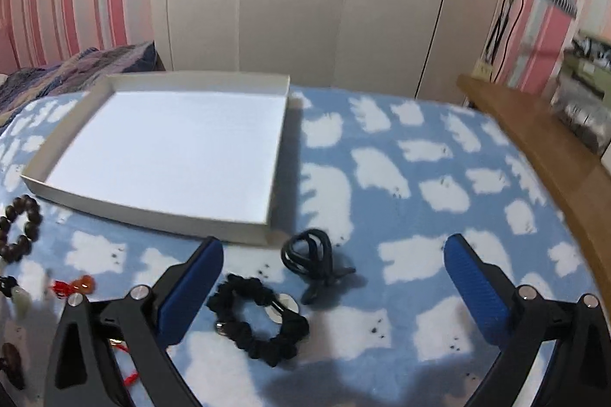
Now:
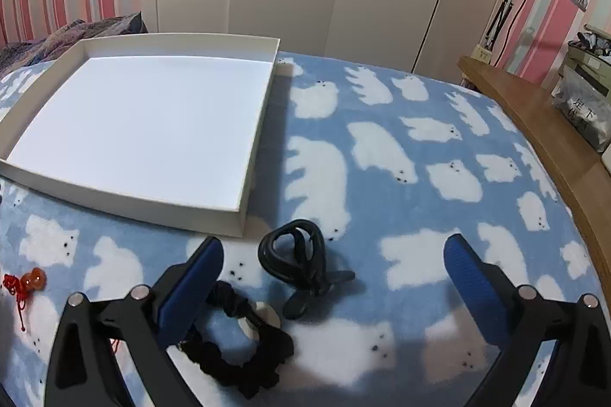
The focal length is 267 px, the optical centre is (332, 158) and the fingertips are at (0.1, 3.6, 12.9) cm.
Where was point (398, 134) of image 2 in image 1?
[394, 156]
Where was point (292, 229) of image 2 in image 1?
[306, 236]
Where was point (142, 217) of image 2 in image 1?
[182, 231]
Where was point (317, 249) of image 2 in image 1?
[326, 251]
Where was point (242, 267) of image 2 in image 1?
[268, 268]
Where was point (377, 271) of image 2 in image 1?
[375, 269]
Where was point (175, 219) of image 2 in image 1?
[210, 232]
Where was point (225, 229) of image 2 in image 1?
[253, 239]
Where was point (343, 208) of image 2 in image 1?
[348, 220]
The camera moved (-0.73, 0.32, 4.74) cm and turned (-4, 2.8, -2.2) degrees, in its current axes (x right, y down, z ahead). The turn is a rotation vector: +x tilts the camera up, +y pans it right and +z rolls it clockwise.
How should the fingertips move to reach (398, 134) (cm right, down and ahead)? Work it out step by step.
Same point in image 1: (394, 156)
Lens distortion: small
Corrected for the turn = (394, 156) rotated by (4, -2.8, 2.2) degrees = (381, 140)
Shift in x = 381 - 398 = -17 px
Pixels from centre = 381 - 332 = 49 px
Depth = (focal length * move right - pixels from centre * move ahead) / shift = (267 * (-0.73) - 49 * 4.74) / (-17) = (-194.91 - 232.26) / (-17) = -427.17 / (-17) = 25.1 cm
Right of the camera = (x - centre x) * depth / focal length = (398 - 332) * 25.1 / 267 = 6.2 cm
Down from the camera = (y - centre y) * depth / focal length = (134 - 158) * 25.1 / 267 = -2.3 cm
From the fingertips = (right, down, depth) - fingertips = (6.2, -2.3, 25.1) - (0.1, 3.6, 12.9) = (6.1, -5.9, 12.2) cm
Would closing now pinch that exact spot? no
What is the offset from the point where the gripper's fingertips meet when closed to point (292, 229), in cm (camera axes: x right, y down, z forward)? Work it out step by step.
Same point in image 1: (306, 236)
Lens distortion: too large to triangulate
Depth by eye ~ 14.8 cm
Right of the camera ~ -2.3 cm
Down from the camera ~ 4.1 cm
From the fingertips = (right, down, depth) - fingertips = (-2.3, 4.1, 14.8) - (0.1, 3.6, 12.9) = (-2.4, 0.5, 1.9) cm
Would closing now pinch that exact spot? no
